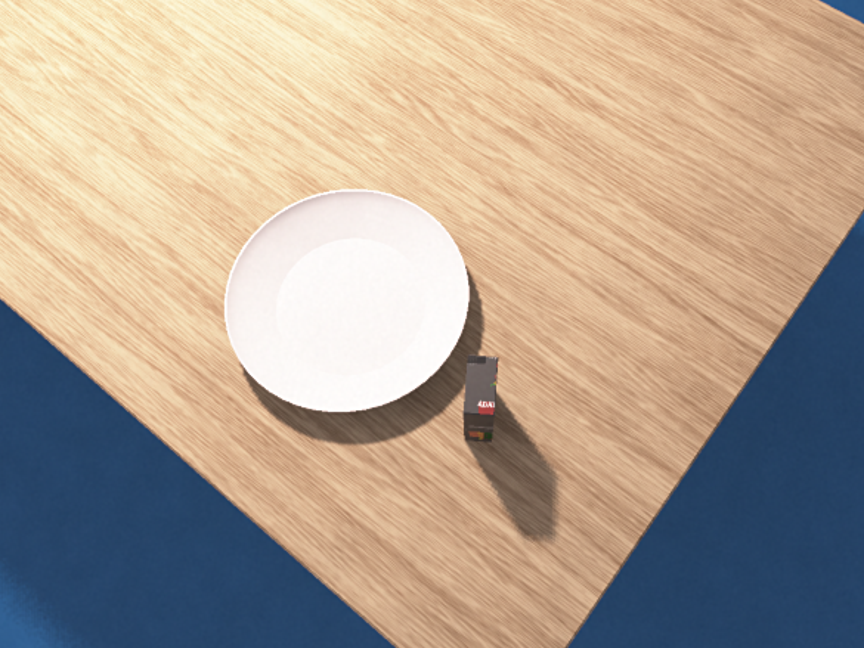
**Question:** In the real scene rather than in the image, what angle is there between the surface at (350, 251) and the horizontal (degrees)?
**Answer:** 0 deg.

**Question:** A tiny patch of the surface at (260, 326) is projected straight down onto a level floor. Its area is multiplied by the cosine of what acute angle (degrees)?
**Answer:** 27 deg.

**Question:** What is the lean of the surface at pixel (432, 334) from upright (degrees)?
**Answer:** 63 deg.

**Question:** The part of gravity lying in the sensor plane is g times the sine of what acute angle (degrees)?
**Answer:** 22 deg.

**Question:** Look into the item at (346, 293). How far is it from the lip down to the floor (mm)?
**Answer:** 23 mm.

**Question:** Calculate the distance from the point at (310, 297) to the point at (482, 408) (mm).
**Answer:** 211 mm.

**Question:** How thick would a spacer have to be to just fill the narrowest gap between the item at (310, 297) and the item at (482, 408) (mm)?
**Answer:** 25 mm.

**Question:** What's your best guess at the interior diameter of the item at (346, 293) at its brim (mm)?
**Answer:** 205 mm.

